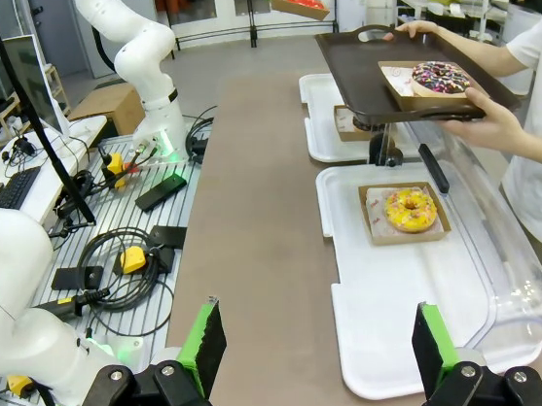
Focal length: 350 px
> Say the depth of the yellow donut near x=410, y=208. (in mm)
Approx. 615 millimetres.
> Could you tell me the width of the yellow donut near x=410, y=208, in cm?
Approx. 9.3 centimetres.
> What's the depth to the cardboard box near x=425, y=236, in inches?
Approx. 22.8 inches.
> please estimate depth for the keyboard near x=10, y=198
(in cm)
Approx. 87.1 centimetres.
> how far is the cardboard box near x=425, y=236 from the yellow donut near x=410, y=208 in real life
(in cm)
Approx. 6.3 centimetres.
